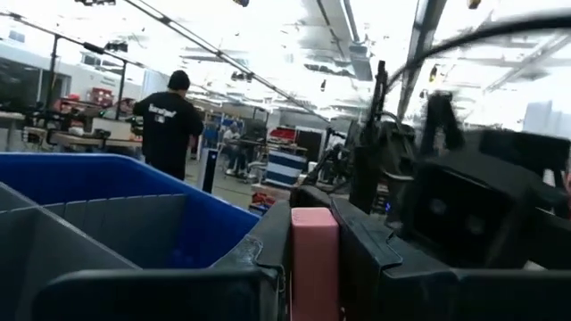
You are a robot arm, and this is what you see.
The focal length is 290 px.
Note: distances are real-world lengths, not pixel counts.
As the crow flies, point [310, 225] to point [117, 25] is 5756 millimetres.
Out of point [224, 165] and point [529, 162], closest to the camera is point [529, 162].
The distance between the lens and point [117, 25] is 4613 millimetres.
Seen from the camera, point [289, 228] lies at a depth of 81 millimetres.
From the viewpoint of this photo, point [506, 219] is 132 millimetres away.
